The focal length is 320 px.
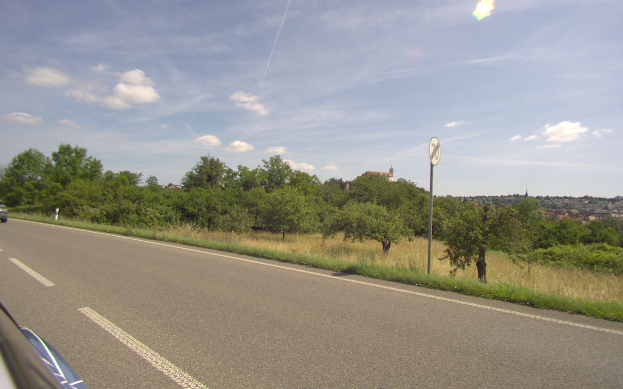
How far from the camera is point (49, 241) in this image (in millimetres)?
12133

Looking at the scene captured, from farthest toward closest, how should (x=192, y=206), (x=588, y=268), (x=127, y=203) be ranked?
1. (x=192, y=206)
2. (x=127, y=203)
3. (x=588, y=268)

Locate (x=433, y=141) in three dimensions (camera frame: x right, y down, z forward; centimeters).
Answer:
(263, -103, 667)

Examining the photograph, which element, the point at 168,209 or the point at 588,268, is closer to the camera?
the point at 588,268

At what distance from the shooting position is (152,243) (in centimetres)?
1151

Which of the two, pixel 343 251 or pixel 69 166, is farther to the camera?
pixel 69 166

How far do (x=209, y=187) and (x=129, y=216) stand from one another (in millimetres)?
11581

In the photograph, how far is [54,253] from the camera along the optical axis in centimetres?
902

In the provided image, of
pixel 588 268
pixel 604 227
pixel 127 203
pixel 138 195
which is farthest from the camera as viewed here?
pixel 604 227

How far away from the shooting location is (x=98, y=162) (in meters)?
48.9

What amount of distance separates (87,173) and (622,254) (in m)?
60.8

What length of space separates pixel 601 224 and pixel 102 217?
241 feet

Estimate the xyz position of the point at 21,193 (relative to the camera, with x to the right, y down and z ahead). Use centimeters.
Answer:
(-4730, -6, 5378)

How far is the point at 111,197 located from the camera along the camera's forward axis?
35619mm

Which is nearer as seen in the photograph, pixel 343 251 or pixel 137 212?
pixel 343 251

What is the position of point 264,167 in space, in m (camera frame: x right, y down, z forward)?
(-7.86, -4.67, 60.63)

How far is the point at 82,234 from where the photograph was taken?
47.9ft

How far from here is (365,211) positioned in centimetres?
2190

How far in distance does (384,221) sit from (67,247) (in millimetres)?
15907

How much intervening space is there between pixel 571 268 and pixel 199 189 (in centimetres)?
3730

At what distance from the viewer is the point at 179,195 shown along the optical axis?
139 feet

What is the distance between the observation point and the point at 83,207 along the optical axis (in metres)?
32.2

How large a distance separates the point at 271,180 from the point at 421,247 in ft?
104
